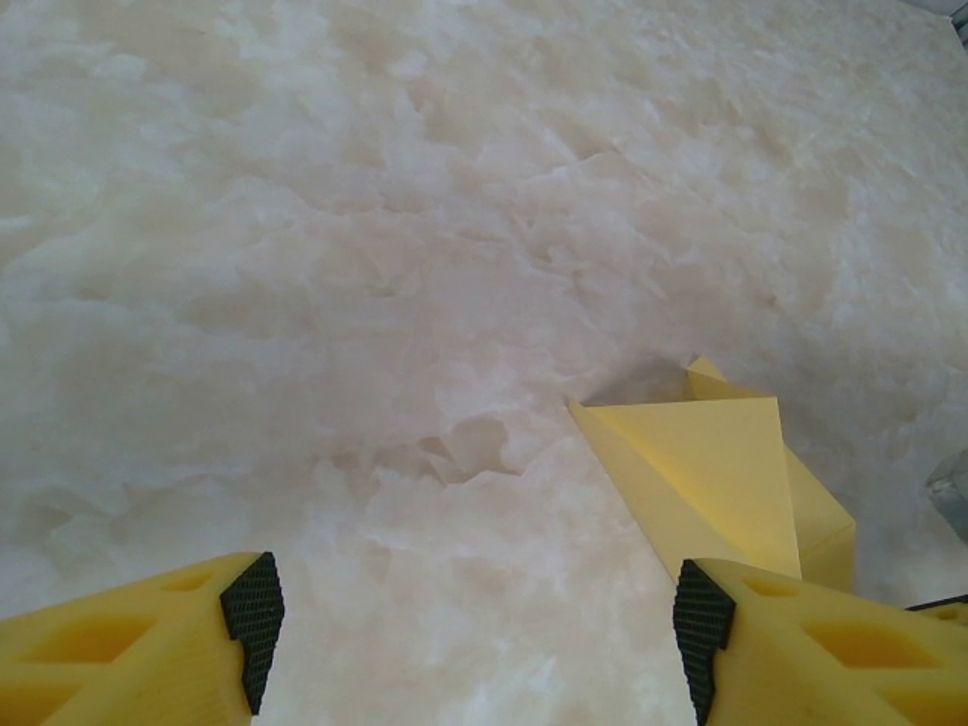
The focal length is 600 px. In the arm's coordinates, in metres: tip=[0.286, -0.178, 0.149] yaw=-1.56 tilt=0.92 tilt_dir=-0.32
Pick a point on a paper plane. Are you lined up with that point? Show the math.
Paper plane: at (711, 471)
Spot straight below the gripper: (323, 602)
Gap right in the picture ≈ 0.141 m
Gap up in the picture ≈ 0.051 m
Picture right, in the arm's axes = (cos(yaw), sin(yaw)) = (cos(-1.56), sin(-1.56)) = (0.011, -1.000)
Picture up, in the arm's axes = (-sin(yaw), cos(yaw)) = (1.000, 0.011)
Move = gap right · picture right + gap up · picture up = 0.141 · (0.011, -1.000) + 0.051 · (1.000, 0.011) = (0.053, -0.140) m
New position = tip + move = (0.286, -0.178) + (0.053, -0.140) = (0.339, -0.318) m
Length of the move = √(0.053² + (-0.140)²) = 0.150 m
Lined up (within 0.02 m)? 0.150 ≥ 0.02, so no
